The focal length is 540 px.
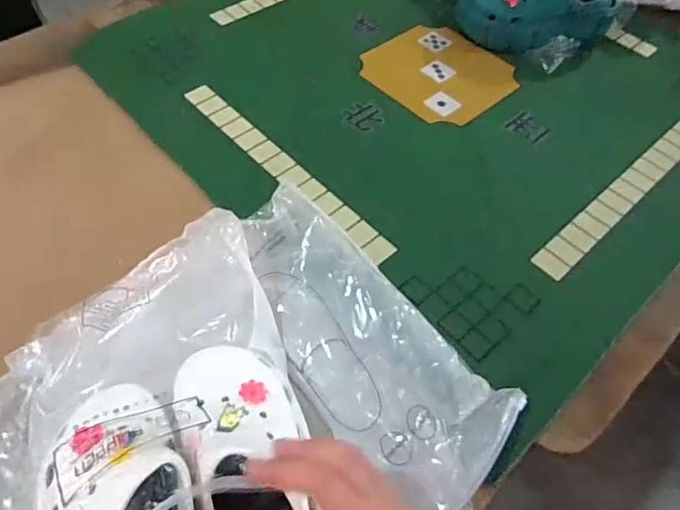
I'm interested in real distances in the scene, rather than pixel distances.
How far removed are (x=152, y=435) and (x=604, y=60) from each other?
0.944m

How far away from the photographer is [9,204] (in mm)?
677

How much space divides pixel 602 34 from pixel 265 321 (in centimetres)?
79.4

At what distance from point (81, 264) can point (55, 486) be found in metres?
0.320

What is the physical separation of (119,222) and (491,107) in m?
0.580

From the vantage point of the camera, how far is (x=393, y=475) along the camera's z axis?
0.493 meters

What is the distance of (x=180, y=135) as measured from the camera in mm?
743

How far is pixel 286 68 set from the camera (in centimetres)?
85.8

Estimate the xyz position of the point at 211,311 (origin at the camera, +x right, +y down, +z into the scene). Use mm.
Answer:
(-133, 57, 546)

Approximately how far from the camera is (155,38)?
86.8 cm

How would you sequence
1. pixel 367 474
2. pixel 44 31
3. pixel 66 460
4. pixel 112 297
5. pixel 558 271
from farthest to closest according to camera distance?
pixel 44 31 > pixel 558 271 > pixel 112 297 > pixel 66 460 > pixel 367 474

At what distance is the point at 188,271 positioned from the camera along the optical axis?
550 mm

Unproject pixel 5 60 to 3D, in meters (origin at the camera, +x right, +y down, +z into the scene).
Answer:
(-0.563, -0.328, 0.857)

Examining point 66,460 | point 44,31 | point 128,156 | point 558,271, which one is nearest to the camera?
point 66,460

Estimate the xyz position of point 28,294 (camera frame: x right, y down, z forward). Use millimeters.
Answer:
(-372, 46, 627)

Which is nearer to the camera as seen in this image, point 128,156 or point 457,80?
point 128,156

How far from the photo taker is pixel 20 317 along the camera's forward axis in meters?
0.610

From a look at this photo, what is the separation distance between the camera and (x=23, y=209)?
26.72 inches

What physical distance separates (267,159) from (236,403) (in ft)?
1.192

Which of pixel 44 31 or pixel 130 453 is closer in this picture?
pixel 130 453

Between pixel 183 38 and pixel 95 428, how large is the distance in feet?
2.216

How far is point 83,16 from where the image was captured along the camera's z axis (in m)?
0.895
